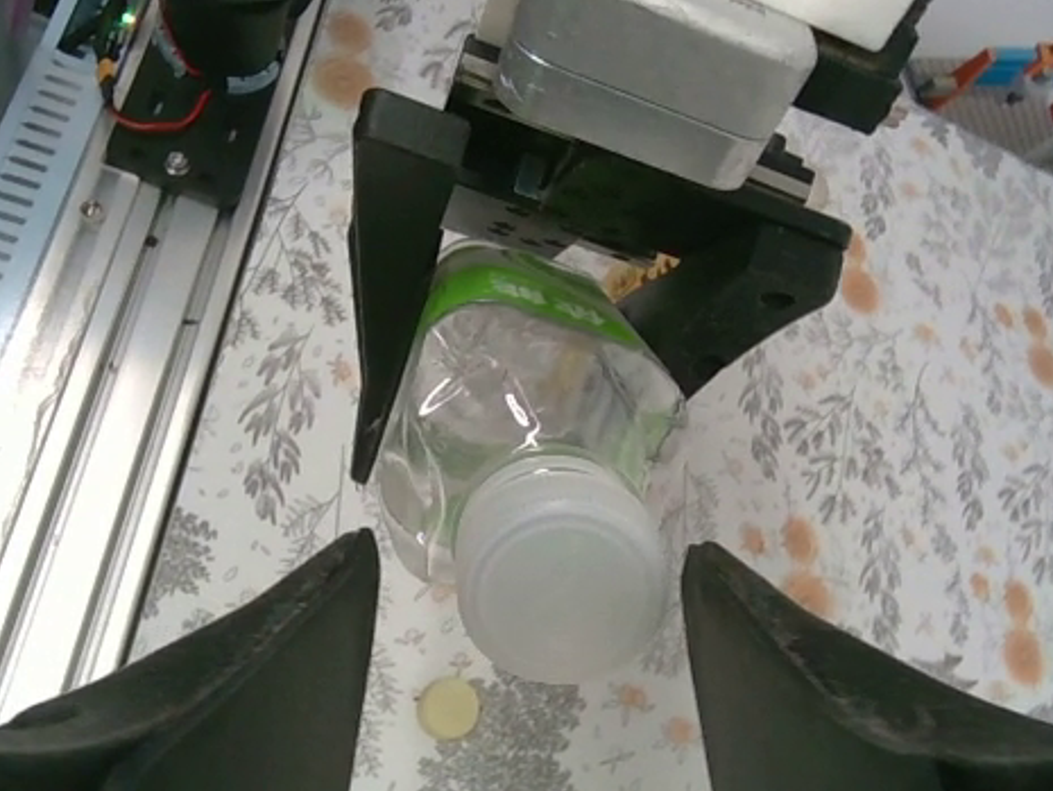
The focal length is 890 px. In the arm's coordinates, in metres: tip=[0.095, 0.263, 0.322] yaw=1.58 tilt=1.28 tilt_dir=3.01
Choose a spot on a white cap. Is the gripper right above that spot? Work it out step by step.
White cap: pixel (558, 574)
Spot straight below the gripper: (528, 559)
Error right in the picture ≈ -0.002 m
Error up in the picture ≈ -0.006 m
Picture right, in the arm's axes = (cos(yaw), sin(yaw)) = (cos(1.58), sin(1.58)) = (-0.009, 1.000)
Picture up, in the arm's axes = (-sin(yaw), cos(yaw)) = (-1.000, -0.009)
Move = error right × picture right + error up × picture up = -0.002 × (-0.009, 1.000) + (-0.006) × (-1.000, -0.009) = (0.006, -0.002) m
Goal = tip + move = (0.095, 0.263) + (0.006, -0.002) = (0.101, 0.261) m
Length of the move = √(0.006² + (-0.002)²) = 0.006 m
Lined up (within 0.02 m)? 0.006 < 0.02, so yes
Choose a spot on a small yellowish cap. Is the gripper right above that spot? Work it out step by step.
Small yellowish cap: pixel (456, 706)
Spot straight below the gripper: (528, 559)
Error right in the picture ≈ 0.099 m, ignoring height (the point only appears left of the landing spot because of the viewpoint)
Error up in the picture ≈ 0.007 m, ignoring height (the point only appears below the landing spot because of the viewpoint)
Picture right, in the arm's axes = (cos(yaw), sin(yaw)) = (cos(1.58), sin(1.58)) = (-0.009, 1.000)
Picture up, in the arm's axes = (-sin(yaw), cos(yaw)) = (-1.000, -0.009)
Move = error right × picture right + error up × picture up = 0.099 × (-0.009, 1.000) + 0.007 × (-1.000, -0.009) = (-0.008, 0.099) m
Goal = tip + move = (0.095, 0.263) + (-0.008, 0.099) = (0.087, 0.362) m
Length of the move = √((-0.008)² + 0.099²) = 0.099 m
Lined up (within 0.02 m)? 0.099 ≥ 0.02, so no
